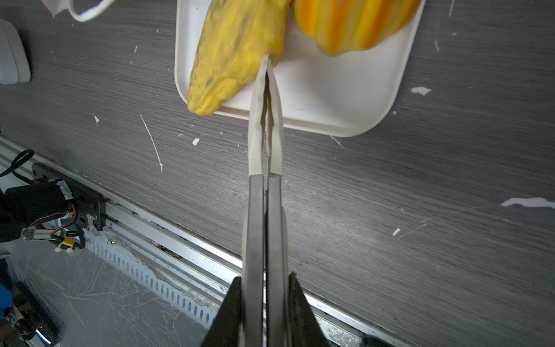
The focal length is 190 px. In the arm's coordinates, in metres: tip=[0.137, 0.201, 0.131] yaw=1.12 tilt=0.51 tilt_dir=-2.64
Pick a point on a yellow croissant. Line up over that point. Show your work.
Yellow croissant: at (237, 45)
Spot straight below the gripper: (310, 206)
Gap right in the picture: about -0.048 m
Gap up in the picture: about 0.132 m
Picture right, in the arm's axes = (cos(yaw), sin(yaw)) = (cos(1.12), sin(1.12)) = (0.436, 0.900)
Picture up, in the arm's axes = (-sin(yaw), cos(yaw)) = (-0.900, 0.436)
Move = gap right * picture right + gap up * picture up = -0.048 * (0.436, 0.900) + 0.132 * (-0.900, 0.436) = (-0.140, 0.014) m
New position = tip + move = (0.137, 0.201) + (-0.140, 0.014) = (-0.003, 0.215) m
Length of the move = sqrt((-0.140)^2 + 0.014^2) = 0.141 m
Lined up already (within 0.02 m)? 0.141 >= 0.02, so no
